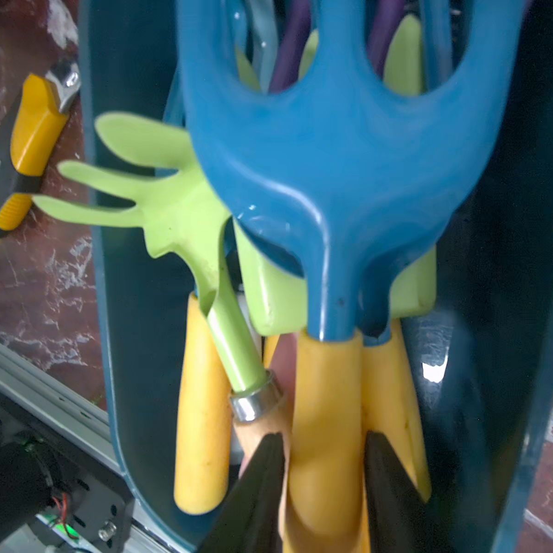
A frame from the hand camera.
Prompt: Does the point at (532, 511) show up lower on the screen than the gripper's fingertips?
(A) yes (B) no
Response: A

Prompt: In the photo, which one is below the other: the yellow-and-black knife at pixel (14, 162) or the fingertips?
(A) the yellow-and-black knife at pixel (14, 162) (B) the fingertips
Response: B

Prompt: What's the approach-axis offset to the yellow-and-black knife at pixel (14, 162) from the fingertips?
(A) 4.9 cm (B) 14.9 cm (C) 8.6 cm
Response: B

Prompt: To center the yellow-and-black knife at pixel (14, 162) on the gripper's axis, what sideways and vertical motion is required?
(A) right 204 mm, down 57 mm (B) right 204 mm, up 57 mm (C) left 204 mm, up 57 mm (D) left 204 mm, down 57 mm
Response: C

